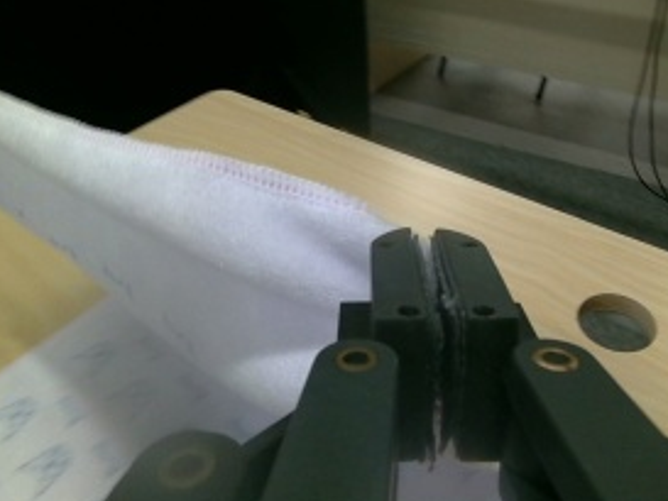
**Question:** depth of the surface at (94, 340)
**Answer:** 40.6cm

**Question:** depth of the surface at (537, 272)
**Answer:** 38.4cm

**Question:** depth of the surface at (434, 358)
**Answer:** 7.9cm

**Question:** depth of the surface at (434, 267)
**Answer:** 9.7cm

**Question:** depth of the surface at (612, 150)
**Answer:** 153.7cm

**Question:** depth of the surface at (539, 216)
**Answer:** 42.9cm

